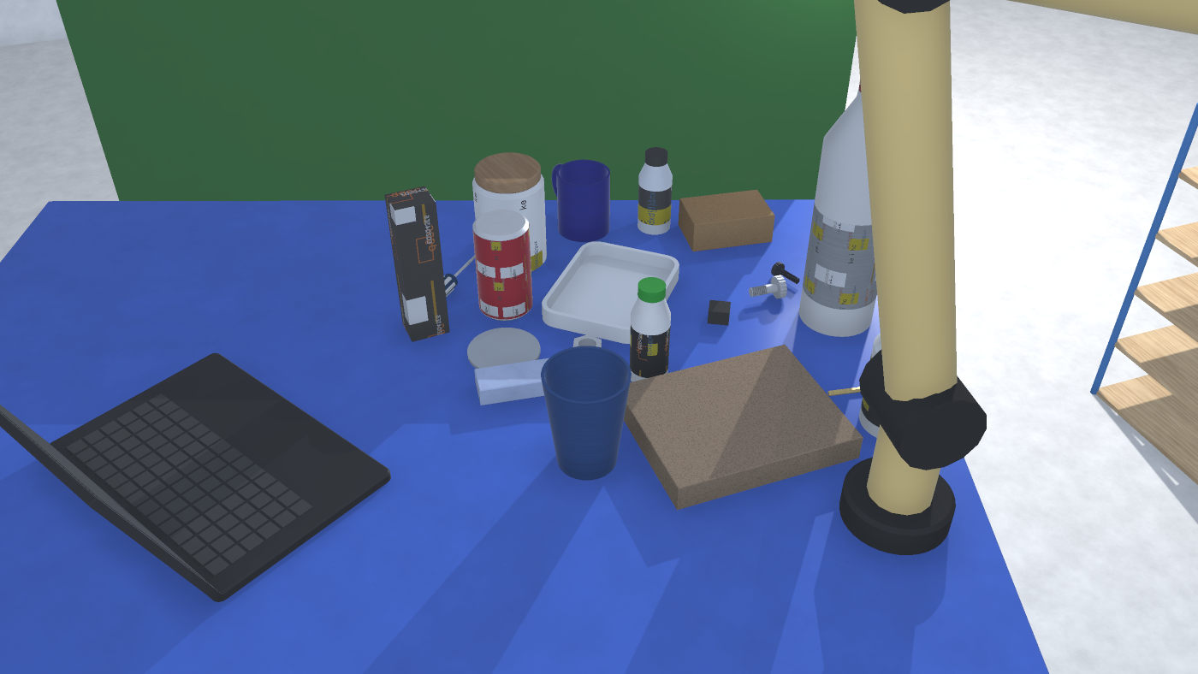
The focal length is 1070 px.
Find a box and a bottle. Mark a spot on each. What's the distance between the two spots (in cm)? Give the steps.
Box: at (418, 262), depth ≈ 120.1 cm
Bottle: at (655, 192), depth ≈ 141.1 cm
Gap across the image ≈ 29.8 cm
Depth gap = 141.1 - 120.1 = 21.0 cm
Straight-line distance = √(gap across the image² + depth gap²) = √(29.8² + 21.0²) = 36.5 cm
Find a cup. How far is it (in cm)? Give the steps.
Location: (586, 422)
Edge pixels: (568, 475), (591, 346)
Span in the image = √((591 - 568)² + (475 - 346)²) = 131 px
Actual span ≈ 13.1 cm
Depth = focal length · actual span / span in the image = 1070 · 13.1 / 131 = 107.0 cm
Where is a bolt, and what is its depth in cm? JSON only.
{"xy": [773, 288], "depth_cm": 132.0}
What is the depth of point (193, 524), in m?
1.016
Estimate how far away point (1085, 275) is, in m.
2.796
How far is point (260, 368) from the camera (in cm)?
122.4
